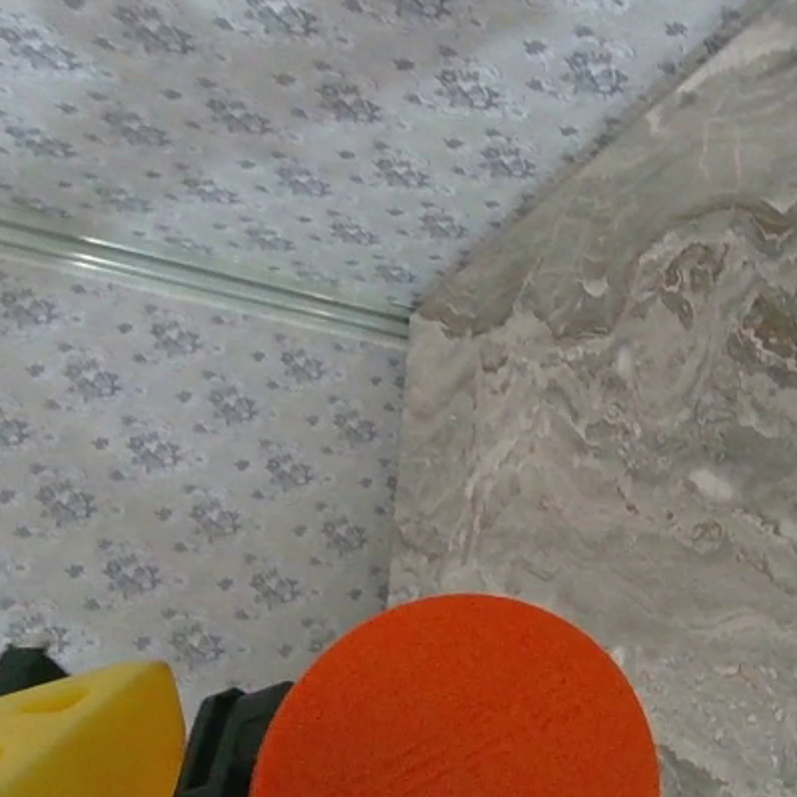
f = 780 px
Guess how far the orange cap located at (464,738) is from the lens. Answer in centimeters.

Approximately 9 centimetres.

